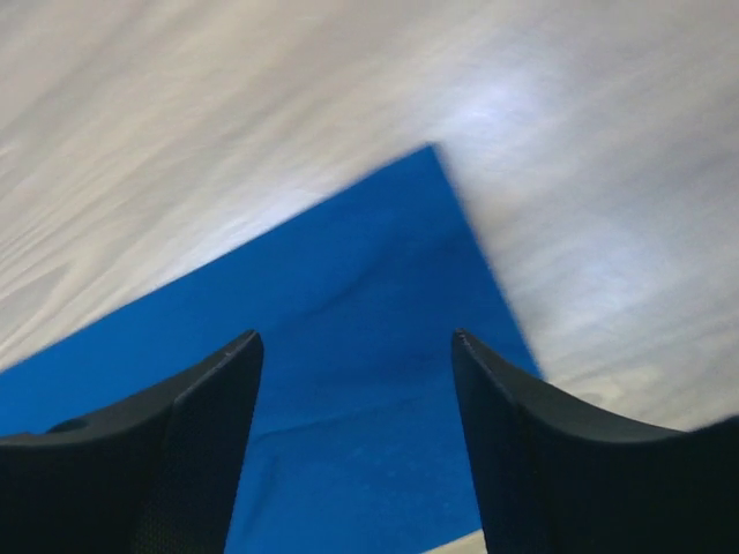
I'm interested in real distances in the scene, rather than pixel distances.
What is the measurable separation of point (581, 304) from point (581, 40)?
0.120m

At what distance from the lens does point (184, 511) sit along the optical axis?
8.7 centimetres

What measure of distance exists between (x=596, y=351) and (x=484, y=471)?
0.145 metres

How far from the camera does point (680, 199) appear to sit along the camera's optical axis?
20.4cm

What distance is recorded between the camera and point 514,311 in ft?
0.744

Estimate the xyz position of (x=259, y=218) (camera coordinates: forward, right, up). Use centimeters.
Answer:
(24.2, -6.1, 3.2)

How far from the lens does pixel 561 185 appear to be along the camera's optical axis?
0.694ft

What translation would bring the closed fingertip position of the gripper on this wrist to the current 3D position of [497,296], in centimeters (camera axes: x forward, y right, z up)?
(7.7, 6.8, 1.1)

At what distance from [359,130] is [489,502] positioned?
177 mm

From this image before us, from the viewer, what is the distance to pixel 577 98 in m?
0.203

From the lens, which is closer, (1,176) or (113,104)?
(113,104)

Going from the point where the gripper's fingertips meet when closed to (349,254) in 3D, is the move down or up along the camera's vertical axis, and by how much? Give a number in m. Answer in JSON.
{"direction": "up", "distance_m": 0.033}

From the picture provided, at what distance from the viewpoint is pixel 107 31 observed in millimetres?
237

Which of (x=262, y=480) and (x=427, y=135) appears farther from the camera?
(x=262, y=480)

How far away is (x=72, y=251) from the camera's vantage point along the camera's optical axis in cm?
26.7

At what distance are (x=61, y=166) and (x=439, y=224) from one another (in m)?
0.217

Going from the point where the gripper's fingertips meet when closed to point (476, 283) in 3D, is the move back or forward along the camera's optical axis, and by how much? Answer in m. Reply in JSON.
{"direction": "forward", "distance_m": 0.078}

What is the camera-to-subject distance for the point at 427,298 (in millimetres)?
233

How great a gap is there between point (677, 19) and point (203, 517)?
0.250 m

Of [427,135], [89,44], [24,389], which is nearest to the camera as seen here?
[427,135]

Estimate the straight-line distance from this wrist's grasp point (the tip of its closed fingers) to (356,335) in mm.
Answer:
96

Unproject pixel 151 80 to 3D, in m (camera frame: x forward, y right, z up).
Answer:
(0.238, -0.117, 0.106)

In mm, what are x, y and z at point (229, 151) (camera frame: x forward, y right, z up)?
(238, -76, 67)

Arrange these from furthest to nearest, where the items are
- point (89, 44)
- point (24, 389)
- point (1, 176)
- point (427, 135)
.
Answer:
point (24, 389), point (1, 176), point (89, 44), point (427, 135)

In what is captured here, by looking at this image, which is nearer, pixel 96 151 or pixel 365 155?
pixel 365 155

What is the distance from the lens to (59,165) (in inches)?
10.14

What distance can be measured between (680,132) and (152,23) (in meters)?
0.261
